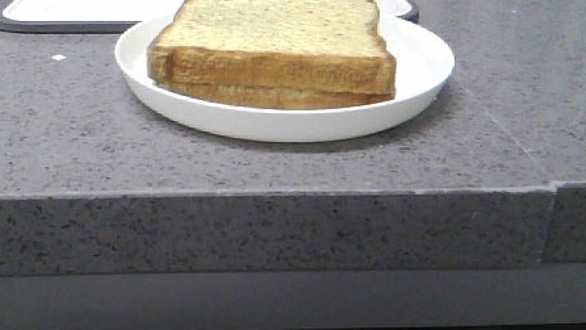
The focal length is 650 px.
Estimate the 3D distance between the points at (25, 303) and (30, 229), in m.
0.06
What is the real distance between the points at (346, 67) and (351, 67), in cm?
0.2
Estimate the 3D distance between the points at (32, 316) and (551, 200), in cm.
23.8
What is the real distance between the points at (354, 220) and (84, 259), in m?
0.11
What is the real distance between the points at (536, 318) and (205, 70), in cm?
20.5
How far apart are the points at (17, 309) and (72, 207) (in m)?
0.08
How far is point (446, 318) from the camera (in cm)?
31.6
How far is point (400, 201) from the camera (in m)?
0.27
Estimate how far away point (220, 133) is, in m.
0.29
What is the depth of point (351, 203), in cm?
26.4
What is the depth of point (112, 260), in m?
0.27
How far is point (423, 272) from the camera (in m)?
0.31
